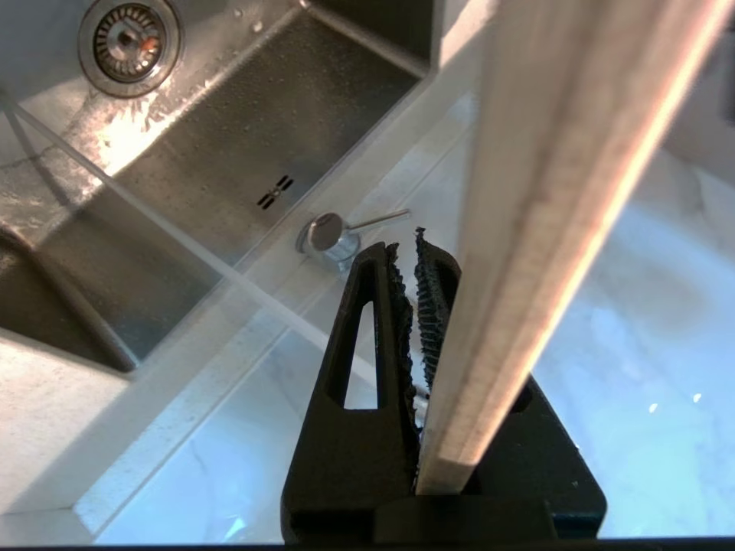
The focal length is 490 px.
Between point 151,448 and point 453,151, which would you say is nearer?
point 151,448

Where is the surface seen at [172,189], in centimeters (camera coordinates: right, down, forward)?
(-22.9, -10.1, 57.5)

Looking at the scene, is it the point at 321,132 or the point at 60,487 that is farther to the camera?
the point at 321,132

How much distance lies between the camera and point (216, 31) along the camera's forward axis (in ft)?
1.875

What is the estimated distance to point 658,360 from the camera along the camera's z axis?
581mm

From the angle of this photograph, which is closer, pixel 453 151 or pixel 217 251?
pixel 217 251

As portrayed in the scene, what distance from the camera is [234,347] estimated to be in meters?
0.592

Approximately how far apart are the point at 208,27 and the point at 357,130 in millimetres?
205

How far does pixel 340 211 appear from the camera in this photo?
60.1 cm

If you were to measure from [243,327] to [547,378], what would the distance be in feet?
1.189

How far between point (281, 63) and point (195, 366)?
39.1cm

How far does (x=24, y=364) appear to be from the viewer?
14.00 inches

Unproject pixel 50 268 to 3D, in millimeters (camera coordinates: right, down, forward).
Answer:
(-352, -8, 539)

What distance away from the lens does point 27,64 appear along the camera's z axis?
43.5 cm

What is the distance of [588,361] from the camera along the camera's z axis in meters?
0.583

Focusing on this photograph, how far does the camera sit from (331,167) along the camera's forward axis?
0.586 meters

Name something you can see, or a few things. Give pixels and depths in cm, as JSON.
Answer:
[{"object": "steel sink", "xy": [213, 130], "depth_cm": 59.8}]

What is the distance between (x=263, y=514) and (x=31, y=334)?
11.96 inches
